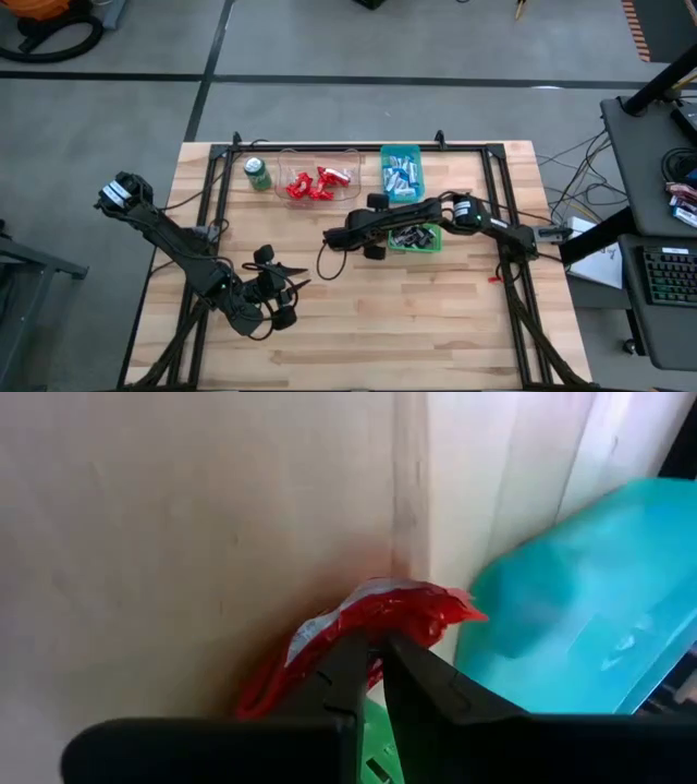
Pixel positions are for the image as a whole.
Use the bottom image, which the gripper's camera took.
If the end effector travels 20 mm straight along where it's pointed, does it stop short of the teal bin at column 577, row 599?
yes
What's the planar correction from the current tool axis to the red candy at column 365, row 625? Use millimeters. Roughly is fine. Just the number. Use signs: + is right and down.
-5, -8
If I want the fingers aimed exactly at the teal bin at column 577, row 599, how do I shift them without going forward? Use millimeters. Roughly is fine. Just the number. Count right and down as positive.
+78, -3
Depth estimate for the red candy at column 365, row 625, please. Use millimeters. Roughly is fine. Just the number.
104
